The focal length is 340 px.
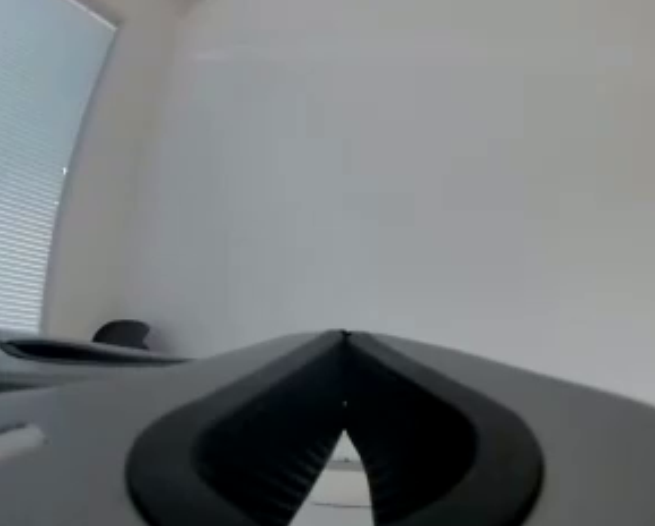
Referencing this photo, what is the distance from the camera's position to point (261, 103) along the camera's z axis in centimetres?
98.7

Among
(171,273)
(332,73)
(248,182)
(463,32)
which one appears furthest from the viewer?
(171,273)

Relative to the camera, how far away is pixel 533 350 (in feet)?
1.859

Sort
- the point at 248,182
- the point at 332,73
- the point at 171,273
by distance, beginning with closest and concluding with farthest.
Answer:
the point at 332,73 → the point at 248,182 → the point at 171,273

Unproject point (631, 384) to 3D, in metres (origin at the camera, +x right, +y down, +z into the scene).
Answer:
(0.503, 0.240, 0.471)

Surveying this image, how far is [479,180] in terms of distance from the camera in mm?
631

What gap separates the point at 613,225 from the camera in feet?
1.622

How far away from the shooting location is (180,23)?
1.404 m

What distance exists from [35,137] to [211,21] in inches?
35.18

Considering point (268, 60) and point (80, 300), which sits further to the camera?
point (80, 300)

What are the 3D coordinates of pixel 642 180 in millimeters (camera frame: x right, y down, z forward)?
(564, -113, 461)

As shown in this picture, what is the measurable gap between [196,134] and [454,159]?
37.19 inches

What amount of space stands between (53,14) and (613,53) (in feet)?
6.266

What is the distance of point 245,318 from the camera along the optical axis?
0.922m

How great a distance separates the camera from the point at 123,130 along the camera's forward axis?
1270mm

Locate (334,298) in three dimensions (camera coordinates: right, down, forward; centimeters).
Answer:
(1.5, 8.0, 79.0)

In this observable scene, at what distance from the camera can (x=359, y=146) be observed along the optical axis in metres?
0.786

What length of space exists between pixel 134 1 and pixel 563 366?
6.803 ft

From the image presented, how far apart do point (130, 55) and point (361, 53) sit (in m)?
1.159

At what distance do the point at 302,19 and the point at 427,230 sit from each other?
32.74 inches

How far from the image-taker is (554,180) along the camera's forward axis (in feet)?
1.810

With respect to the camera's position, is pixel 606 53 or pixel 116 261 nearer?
pixel 606 53

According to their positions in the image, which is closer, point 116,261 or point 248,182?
point 248,182
